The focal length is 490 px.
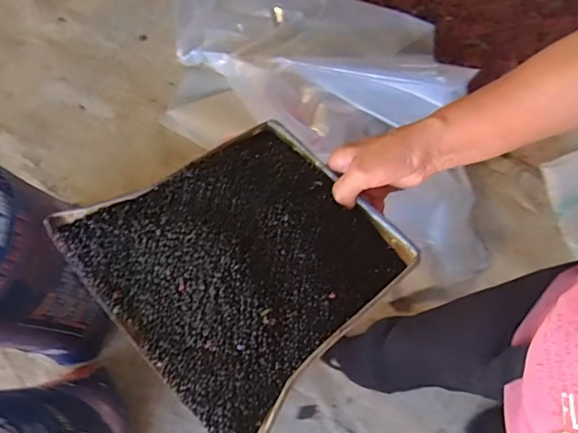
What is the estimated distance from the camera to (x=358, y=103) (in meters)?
1.335

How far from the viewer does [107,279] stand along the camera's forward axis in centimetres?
43.1

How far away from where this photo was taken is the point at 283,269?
0.424m

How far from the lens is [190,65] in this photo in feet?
4.886

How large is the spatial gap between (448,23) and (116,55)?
987 mm

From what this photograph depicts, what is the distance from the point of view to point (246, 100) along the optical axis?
1.348m

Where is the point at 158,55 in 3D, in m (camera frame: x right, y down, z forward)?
(-0.399, -0.492, 1.532)

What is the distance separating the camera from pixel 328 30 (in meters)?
1.466

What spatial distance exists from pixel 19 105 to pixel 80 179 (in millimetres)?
309

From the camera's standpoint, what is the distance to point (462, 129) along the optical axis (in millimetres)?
420

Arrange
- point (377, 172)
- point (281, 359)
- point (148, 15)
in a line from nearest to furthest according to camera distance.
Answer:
1. point (281, 359)
2. point (377, 172)
3. point (148, 15)

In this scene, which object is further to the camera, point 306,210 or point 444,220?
point 444,220

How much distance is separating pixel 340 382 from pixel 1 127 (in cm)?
122.5

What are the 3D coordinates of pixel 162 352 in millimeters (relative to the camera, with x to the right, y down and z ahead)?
(-105, 113, 406)

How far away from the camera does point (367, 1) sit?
4.800 ft

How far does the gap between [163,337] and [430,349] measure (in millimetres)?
438

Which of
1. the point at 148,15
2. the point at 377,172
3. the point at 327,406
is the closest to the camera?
the point at 377,172

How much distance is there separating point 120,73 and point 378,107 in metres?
0.793

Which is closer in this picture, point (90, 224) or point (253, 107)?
point (90, 224)

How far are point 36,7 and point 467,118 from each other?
1.605 m

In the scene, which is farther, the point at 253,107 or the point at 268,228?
the point at 253,107

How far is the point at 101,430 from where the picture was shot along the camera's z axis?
1.000 m

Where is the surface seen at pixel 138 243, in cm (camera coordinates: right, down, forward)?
(-13.3, 2.4, 43.8)
